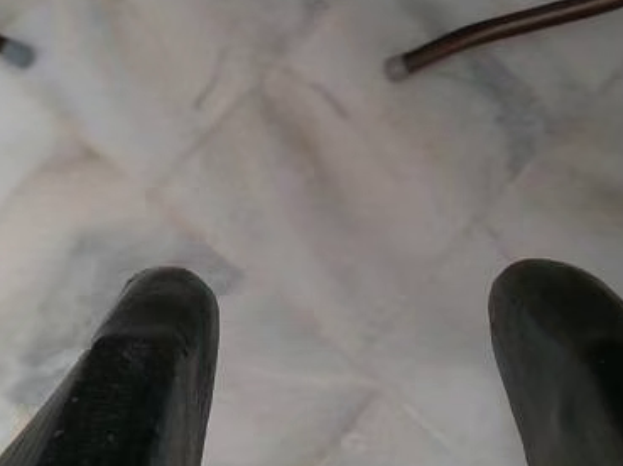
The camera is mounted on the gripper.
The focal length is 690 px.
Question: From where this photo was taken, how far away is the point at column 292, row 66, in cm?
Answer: 78.6 cm

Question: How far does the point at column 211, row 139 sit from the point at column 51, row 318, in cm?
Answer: 25.2 cm

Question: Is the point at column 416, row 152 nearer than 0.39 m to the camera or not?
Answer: no

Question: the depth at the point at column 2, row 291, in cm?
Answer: 71.8 cm

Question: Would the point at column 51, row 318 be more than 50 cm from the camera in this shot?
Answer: yes

